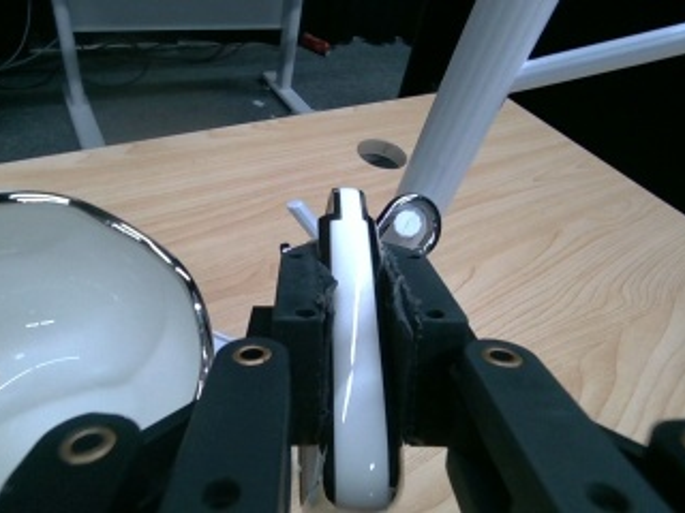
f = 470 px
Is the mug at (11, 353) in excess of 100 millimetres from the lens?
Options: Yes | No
Yes
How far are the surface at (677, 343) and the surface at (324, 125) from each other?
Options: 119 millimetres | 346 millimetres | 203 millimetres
346 millimetres
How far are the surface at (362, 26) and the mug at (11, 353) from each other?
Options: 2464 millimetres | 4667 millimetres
2464 millimetres
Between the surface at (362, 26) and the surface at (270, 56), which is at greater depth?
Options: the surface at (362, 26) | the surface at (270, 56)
the surface at (362, 26)
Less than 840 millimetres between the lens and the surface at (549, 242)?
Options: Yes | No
Yes
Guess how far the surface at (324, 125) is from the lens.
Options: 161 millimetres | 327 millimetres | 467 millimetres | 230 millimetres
467 millimetres
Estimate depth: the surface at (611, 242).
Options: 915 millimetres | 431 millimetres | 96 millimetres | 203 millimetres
431 millimetres
